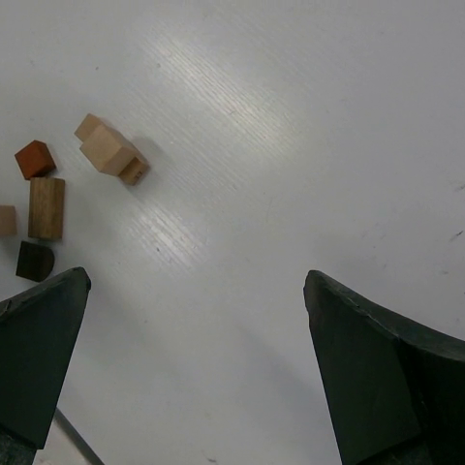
Operator: Lateral alignment with the reddish-brown block near column 36, row 162: which direction should the gripper move?
a) left b) right
Robot: a)
Operator: Does going left move the gripper away from the dark brown block near column 36, row 259?
a) Yes b) No
Robot: b)
Operator: Given the reddish-brown block near column 36, row 162, is the dark brown block near column 36, row 259 down or up from it in the picture?
a) down b) up
Robot: a)
Operator: Moving the gripper 5.8 cm ahead, are its fingertips left short of the dark brown block near column 36, row 259?
a) Yes b) No
Robot: a)
